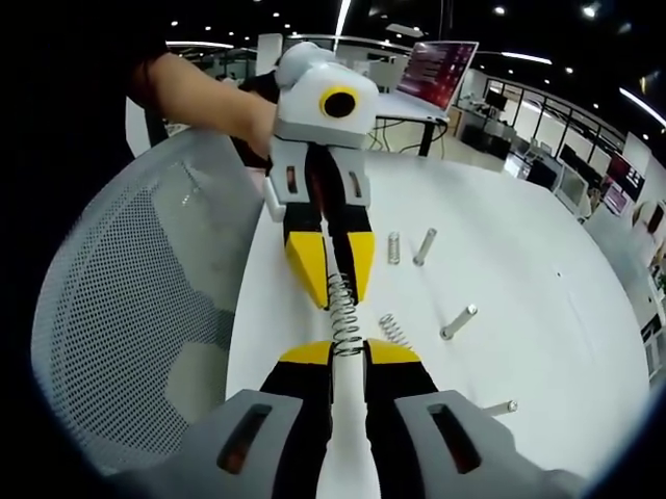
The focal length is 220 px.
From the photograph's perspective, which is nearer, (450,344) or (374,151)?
(450,344)

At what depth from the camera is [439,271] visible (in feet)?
0.938

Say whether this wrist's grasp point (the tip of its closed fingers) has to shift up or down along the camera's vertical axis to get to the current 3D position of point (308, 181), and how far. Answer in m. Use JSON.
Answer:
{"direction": "up", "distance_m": 0.109}

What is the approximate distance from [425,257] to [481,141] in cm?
518.9

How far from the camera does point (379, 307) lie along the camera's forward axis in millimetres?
240

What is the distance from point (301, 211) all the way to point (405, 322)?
16.9 cm

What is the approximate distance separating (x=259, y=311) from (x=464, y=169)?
0.702 meters

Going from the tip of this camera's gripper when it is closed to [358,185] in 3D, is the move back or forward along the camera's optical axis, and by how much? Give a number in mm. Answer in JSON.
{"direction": "forward", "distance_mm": 38}

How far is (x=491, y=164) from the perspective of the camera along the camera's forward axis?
11.143ft

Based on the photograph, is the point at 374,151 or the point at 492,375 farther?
the point at 374,151

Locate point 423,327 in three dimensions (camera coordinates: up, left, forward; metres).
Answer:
(-0.091, -0.091, 0.223)

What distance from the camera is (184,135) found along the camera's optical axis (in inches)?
8.08

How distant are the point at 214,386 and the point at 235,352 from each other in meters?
0.057

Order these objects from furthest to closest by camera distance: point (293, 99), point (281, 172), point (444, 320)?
1. point (444, 320)
2. point (281, 172)
3. point (293, 99)

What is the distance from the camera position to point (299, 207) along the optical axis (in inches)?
5.43

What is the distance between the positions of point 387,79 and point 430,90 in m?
5.603

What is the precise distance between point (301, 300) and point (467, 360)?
0.661 feet

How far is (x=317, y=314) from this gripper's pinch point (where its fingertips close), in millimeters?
106

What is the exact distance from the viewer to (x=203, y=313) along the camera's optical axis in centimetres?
20.1

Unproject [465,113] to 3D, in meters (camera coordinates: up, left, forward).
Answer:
(2.923, -2.737, 3.666)

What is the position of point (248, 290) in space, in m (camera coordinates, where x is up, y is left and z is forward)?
(-0.052, 0.108, 0.237)

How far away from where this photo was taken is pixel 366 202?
0.162m

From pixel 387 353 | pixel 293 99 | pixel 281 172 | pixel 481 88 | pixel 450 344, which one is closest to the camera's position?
pixel 387 353

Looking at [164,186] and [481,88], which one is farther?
[481,88]

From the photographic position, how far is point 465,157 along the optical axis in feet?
10.914

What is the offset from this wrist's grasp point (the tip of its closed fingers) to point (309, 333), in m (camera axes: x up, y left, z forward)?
(-0.027, 0.036, 0.085)

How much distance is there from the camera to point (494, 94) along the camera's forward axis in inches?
115.02
